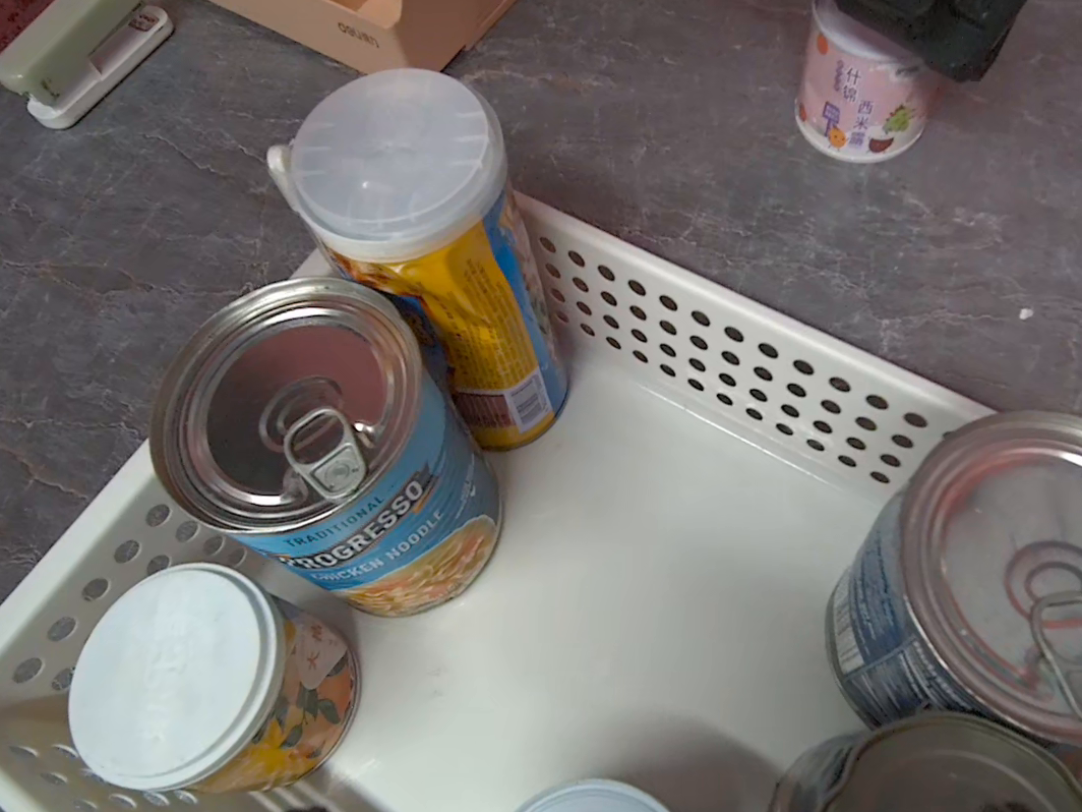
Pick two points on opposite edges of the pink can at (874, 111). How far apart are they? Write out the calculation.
Physical span ~ 7.7 cm
Edge pixels: (804, 50), (913, 145)
Apparent span = sqrt((913 - 804)**2 + (145 - 50)**2) = 145 px
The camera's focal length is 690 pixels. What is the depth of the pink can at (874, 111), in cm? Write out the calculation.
Depth = focal length * physical span / apparent span = 690 * 7.7 / 145 = 36.6 cm
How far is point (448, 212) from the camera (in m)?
0.203
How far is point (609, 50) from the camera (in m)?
0.436
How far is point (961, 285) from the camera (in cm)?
35.2
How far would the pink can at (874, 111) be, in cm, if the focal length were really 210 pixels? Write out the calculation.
Depth = focal length * physical span / apparent span = 210 * 7.7 / 145 = 11.2 cm
